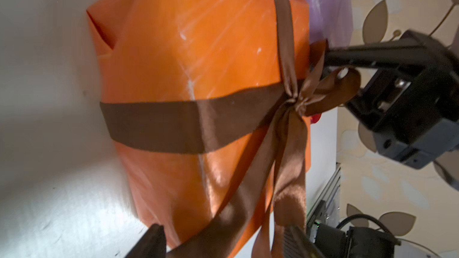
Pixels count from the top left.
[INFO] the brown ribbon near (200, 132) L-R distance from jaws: Left by 1.0 cm.
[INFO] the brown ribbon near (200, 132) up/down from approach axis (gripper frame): Up by 4.7 cm.
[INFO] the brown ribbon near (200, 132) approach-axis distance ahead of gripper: 0.8 cm.
